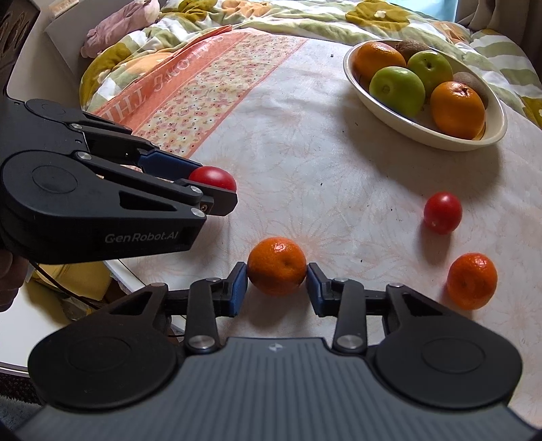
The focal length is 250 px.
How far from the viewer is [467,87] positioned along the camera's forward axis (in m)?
0.17

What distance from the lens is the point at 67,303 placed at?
0.89 m

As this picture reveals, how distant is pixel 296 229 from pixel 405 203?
92mm

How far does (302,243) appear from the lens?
7.18 inches

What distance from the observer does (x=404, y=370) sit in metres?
0.04

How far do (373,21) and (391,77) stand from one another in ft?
2.59

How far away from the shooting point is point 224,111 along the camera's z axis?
0.27 metres

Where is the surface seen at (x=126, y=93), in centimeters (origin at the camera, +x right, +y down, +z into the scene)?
(-19.5, -15.5, 26.8)

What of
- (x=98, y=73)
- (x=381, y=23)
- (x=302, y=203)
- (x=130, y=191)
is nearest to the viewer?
(x=130, y=191)

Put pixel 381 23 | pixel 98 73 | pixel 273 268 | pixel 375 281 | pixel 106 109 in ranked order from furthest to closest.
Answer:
pixel 98 73
pixel 381 23
pixel 106 109
pixel 375 281
pixel 273 268

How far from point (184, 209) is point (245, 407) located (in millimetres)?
80

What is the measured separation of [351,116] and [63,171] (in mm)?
245

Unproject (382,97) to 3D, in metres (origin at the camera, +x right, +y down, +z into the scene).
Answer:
(0.099, -0.102, 0.199)

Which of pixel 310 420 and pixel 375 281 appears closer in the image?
pixel 310 420

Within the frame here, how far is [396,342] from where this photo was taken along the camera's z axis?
5.3cm

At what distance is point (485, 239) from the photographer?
0.517ft

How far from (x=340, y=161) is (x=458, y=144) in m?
0.11

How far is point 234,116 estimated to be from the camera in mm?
259

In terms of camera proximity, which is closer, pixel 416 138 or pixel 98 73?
pixel 416 138

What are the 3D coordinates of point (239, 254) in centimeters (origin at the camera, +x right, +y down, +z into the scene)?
(-2.6, 3.3, 18.4)

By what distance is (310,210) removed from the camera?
0.19 metres

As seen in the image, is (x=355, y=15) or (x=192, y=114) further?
(x=355, y=15)

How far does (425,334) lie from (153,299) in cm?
8.7
